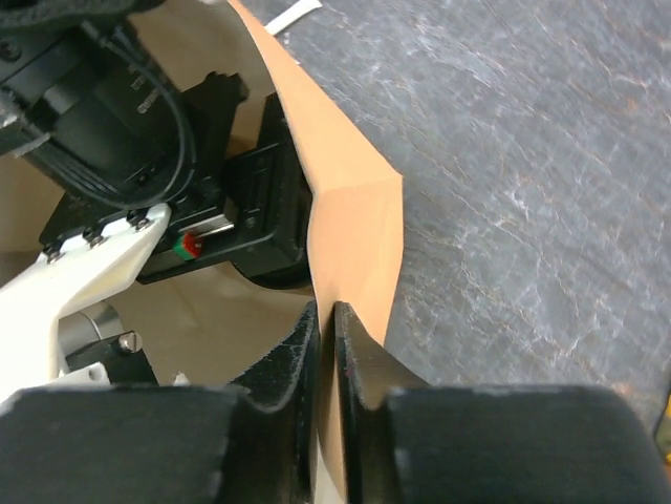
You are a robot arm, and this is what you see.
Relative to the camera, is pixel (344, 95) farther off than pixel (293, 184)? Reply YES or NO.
YES

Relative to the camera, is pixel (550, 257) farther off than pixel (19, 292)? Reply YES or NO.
YES

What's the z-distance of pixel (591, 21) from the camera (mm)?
425

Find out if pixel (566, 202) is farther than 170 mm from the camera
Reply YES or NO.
YES

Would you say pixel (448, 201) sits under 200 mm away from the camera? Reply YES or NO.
NO

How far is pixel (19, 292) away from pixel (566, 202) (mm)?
436

